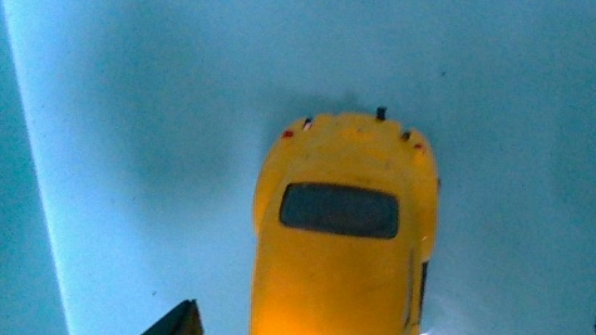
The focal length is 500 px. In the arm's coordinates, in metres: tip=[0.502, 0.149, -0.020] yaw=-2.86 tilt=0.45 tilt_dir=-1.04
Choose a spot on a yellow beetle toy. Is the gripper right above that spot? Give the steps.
Yellow beetle toy: at (340, 292)
Spot straight below the gripper: (389, 304)
Gap right in the image ≈ -0.010 m
Gap up in the image ≈ 0.003 m
Image right, in the arm's axes = (cos(yaw), sin(yaw)) = (cos(-2.86), sin(-2.86)) = (-0.961, -0.278)
Image up, in the arm's axes = (-sin(yaw), cos(yaw)) = (0.278, -0.961)
Move = gap right × image right + gap up × image up = -0.010 × (-0.961, -0.278) + 0.003 × (0.278, -0.961) = (0.010, 0.000) m
Goal = tip + move = (0.502, 0.149) + (0.010, 0.000) = (0.512, 0.149) m
Distance to move = √(0.010² + 0.000²) = 0.010 m
Lined up (within 0.02 m)? 0.010 < 0.02, so yes
